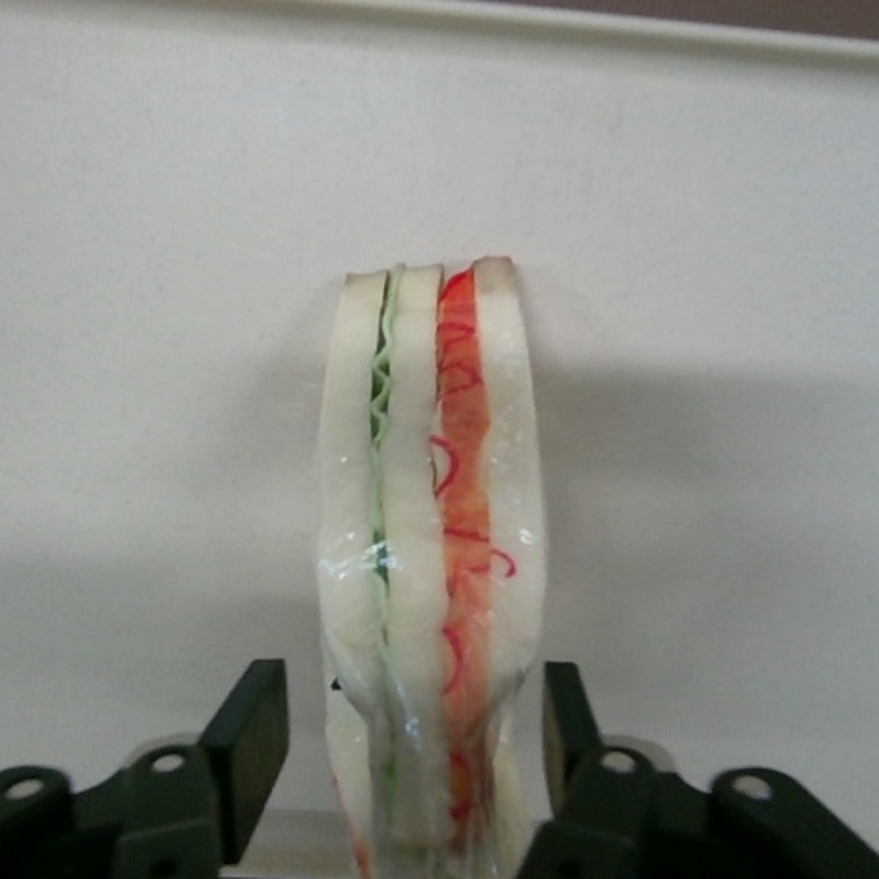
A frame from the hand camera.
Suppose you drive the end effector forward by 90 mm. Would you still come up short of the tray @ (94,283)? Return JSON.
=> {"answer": false}
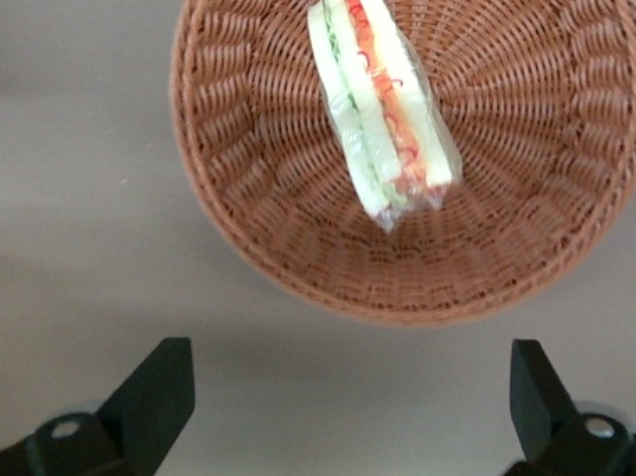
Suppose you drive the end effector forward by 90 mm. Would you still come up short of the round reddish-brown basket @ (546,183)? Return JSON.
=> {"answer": true}
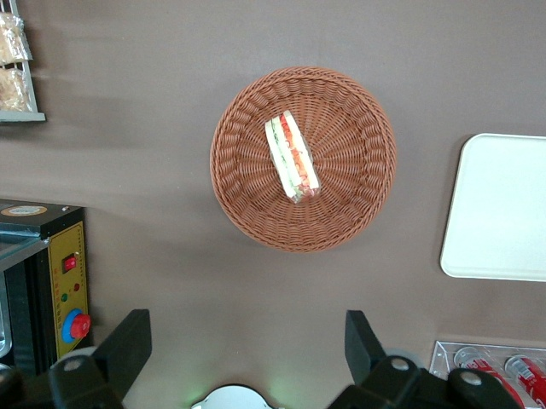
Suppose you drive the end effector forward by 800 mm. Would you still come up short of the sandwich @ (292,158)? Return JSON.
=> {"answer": false}
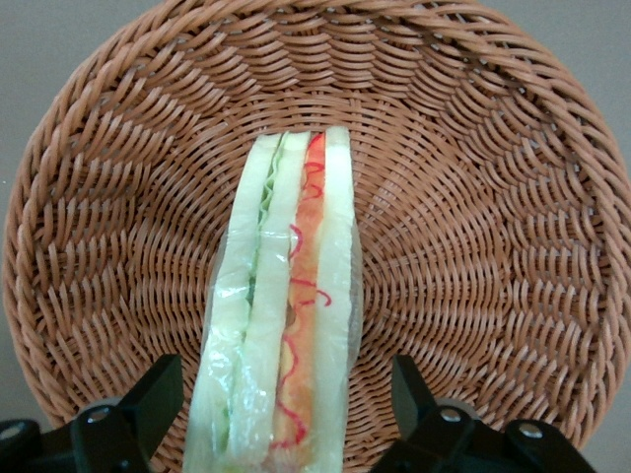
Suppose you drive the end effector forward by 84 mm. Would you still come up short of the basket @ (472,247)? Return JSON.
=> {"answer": false}
